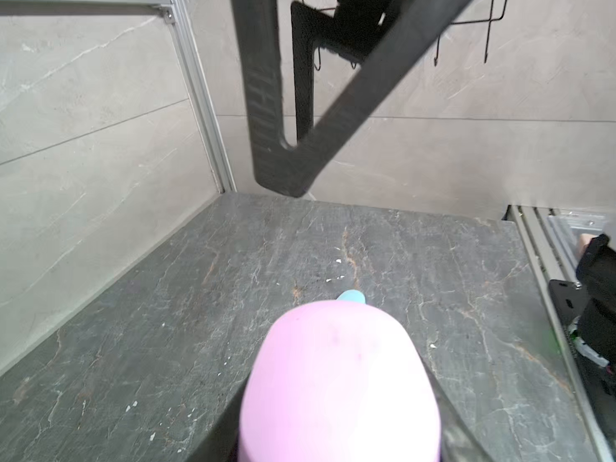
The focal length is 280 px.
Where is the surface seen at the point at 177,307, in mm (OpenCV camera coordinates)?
(-205, 113, 492)

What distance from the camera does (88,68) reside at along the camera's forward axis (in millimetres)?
506

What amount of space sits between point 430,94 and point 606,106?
0.297 metres

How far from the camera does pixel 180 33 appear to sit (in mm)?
625

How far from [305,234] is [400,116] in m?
0.307

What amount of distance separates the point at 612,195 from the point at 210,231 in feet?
2.727

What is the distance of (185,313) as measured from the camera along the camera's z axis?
1.569ft

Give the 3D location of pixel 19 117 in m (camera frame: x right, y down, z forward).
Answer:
(-0.408, -0.153, 0.443)

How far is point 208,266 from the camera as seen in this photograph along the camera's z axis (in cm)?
56.0

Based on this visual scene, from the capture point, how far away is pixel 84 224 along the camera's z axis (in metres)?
0.541

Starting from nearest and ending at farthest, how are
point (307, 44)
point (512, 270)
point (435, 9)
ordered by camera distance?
point (435, 9), point (307, 44), point (512, 270)

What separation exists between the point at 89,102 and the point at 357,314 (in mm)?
626

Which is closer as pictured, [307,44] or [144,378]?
[307,44]

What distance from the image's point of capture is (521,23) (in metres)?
0.401

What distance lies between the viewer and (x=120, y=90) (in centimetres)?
55.7

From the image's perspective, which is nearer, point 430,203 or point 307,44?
point 307,44

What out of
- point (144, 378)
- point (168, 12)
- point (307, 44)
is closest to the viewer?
point (307, 44)

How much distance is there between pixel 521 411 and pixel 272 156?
0.379 m

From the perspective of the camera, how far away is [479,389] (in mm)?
315

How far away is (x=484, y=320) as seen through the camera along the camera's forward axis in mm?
376

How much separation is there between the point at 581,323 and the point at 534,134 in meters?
0.340

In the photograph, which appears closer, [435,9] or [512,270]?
[435,9]

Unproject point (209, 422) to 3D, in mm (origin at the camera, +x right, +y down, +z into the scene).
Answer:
(-107, 200, 348)
